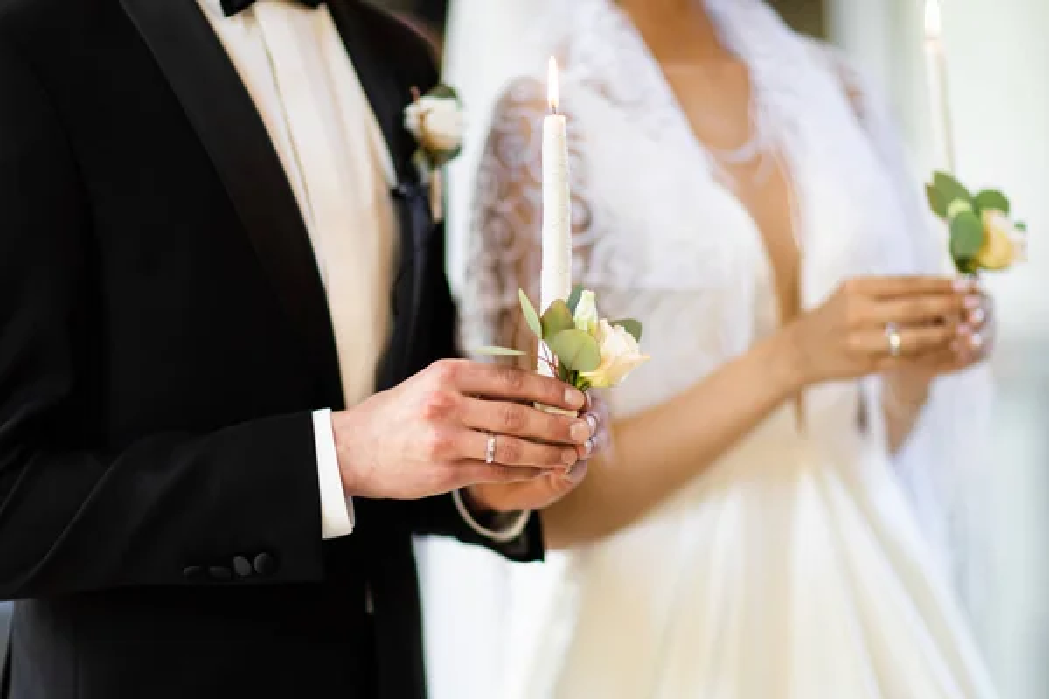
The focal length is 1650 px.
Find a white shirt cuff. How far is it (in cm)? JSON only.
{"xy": [331, 481], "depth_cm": 122.0}
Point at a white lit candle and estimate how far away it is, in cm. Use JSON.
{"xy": [556, 208], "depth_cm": 104.1}
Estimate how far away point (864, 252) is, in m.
1.649
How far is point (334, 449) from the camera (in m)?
1.221
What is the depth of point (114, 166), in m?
1.235
